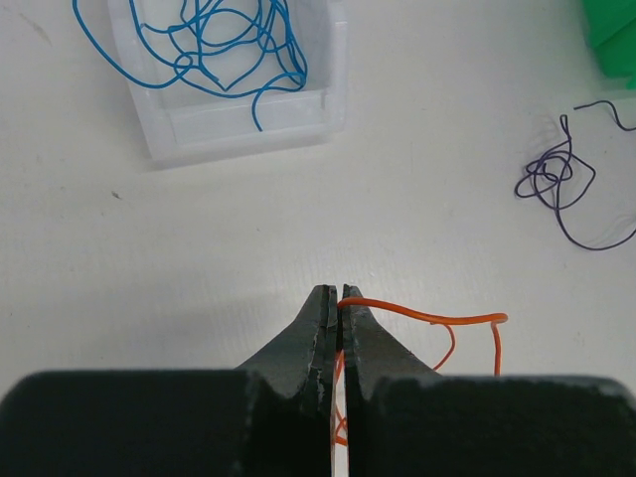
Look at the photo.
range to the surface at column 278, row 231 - 11.4 inches.
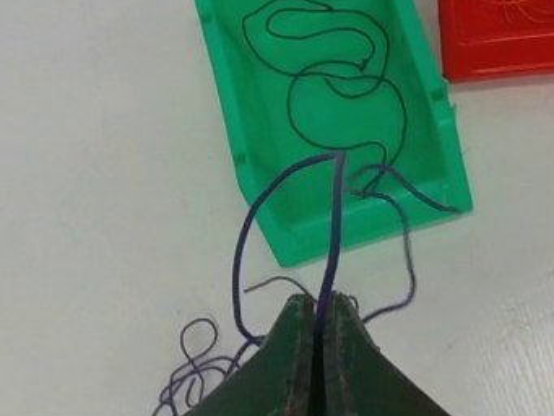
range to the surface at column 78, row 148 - 19.9 inches.
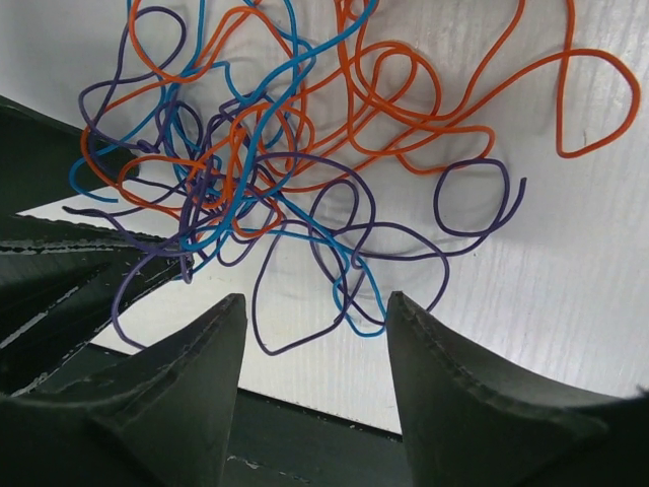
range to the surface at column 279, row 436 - 11.2 inches.
